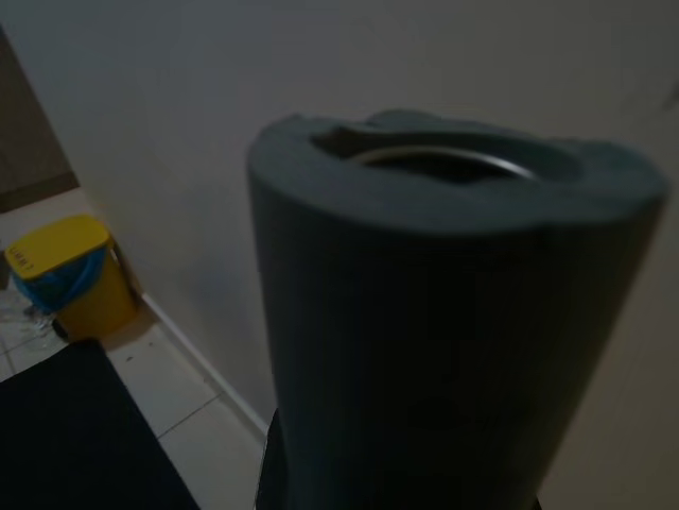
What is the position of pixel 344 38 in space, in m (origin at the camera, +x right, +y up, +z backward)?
(0.003, 0.123, -0.249)

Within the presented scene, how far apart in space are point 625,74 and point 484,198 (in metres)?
0.126

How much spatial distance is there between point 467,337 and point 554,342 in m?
0.036

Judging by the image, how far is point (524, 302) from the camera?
0.270 feet

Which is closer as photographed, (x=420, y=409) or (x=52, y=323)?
(x=420, y=409)

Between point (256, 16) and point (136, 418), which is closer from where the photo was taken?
point (256, 16)

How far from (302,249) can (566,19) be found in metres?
0.163

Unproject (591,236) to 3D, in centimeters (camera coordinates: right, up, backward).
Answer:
(5.6, 0.3, -9.5)

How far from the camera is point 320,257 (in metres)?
0.066

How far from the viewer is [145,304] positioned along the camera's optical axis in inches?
47.13

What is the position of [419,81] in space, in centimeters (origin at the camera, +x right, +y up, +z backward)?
(4.2, 8.9, -22.5)

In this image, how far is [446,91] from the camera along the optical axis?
0.709ft

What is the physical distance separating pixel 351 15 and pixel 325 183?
0.664 feet

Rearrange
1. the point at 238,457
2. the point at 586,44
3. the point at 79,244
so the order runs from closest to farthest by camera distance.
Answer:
the point at 586,44
the point at 238,457
the point at 79,244

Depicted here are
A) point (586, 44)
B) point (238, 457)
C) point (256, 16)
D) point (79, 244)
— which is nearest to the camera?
point (586, 44)

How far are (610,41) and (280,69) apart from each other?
0.206m

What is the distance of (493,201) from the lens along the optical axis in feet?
0.266

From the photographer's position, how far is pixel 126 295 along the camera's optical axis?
3.930 ft

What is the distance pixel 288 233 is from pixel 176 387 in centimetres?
107.6

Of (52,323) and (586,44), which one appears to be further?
(52,323)

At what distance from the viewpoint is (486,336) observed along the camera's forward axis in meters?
0.076

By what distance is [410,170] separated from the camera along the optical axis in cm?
11.3

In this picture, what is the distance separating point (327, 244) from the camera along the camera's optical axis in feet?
0.213
